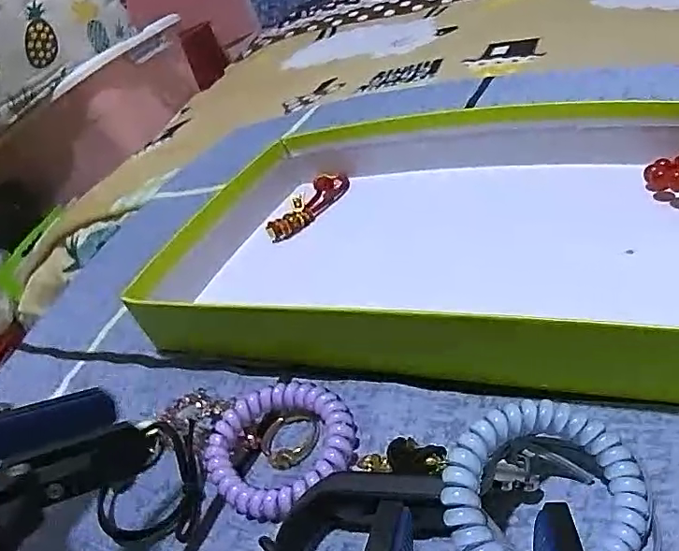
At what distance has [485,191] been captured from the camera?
0.896ft

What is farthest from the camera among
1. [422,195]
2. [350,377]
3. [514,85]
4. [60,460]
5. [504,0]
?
[504,0]

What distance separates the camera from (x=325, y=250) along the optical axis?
285 mm

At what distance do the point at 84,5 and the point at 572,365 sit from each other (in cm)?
121.1

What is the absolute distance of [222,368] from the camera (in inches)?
9.61

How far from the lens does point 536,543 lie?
10.2cm

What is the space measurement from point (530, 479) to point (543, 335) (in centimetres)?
4.0

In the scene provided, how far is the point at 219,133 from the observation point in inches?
31.06

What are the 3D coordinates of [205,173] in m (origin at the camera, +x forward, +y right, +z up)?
(0.469, -0.113, 0.086)

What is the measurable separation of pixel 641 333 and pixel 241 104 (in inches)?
33.28

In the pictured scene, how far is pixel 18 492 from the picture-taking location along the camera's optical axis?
141 mm

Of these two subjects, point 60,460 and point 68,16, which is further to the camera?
point 68,16

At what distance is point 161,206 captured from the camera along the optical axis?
448 millimetres

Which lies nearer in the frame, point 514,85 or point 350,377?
point 350,377

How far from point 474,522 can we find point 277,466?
0.085 meters

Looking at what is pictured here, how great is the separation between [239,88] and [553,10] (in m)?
0.545

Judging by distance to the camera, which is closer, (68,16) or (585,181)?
(585,181)

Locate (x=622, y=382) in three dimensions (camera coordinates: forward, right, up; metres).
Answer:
(0.145, 0.079, -0.029)

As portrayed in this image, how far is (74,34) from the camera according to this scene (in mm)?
997

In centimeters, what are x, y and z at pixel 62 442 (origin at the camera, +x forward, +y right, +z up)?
(16.7, -9.3, -4.8)

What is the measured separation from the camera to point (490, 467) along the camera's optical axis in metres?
0.138

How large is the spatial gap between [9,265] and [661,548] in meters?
1.132

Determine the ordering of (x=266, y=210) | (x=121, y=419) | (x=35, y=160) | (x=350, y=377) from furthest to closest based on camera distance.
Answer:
(x=35, y=160) > (x=266, y=210) > (x=121, y=419) > (x=350, y=377)
